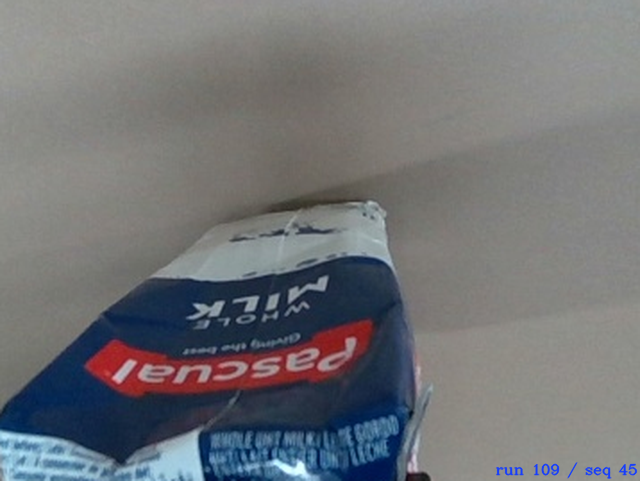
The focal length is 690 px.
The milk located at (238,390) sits 12 centimetres from the camera.
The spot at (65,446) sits 10 centimetres from the camera.
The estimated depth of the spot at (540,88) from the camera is 29 centimetres.
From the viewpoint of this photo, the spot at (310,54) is 29 centimetres away.
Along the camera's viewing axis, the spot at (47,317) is 34 centimetres out.
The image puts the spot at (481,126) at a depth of 29 centimetres.
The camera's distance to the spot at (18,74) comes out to 30 centimetres.
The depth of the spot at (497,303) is 32 centimetres.
